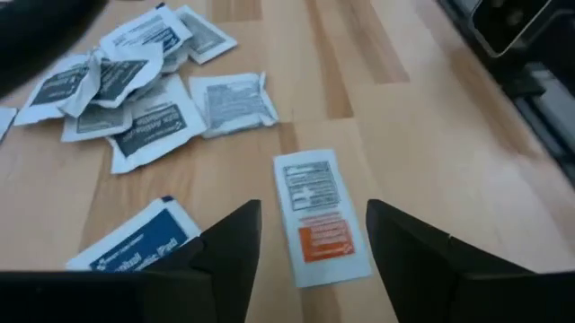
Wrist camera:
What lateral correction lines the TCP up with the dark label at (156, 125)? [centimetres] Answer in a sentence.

The side offset from the fingertips to the dark label at (156, 125) works out to 8.0 cm left.

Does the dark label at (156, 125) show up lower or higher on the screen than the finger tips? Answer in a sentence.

In the picture, the dark label at (156, 125) appears higher than the finger tips.

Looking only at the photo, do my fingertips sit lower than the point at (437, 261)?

No.

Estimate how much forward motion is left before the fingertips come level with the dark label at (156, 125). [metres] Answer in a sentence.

Only counting the approach direction, the dark label at (156, 125) is forward of the fingertip plane by 0.052 m.

